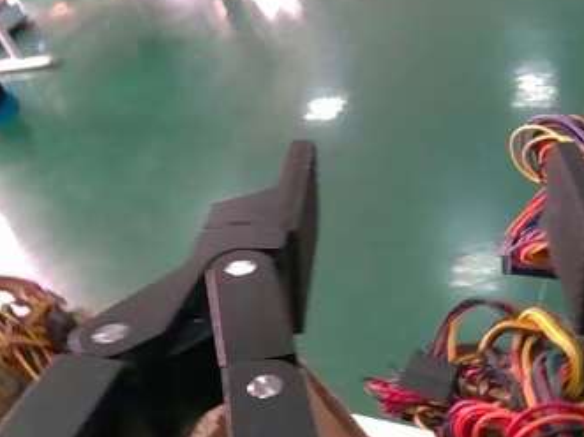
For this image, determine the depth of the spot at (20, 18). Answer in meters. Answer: 4.819 meters
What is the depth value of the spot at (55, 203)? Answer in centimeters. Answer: 302.4 centimeters
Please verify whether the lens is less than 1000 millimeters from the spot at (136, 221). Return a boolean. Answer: false
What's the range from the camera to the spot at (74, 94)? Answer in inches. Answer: 150.2 inches
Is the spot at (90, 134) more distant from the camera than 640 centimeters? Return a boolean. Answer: false
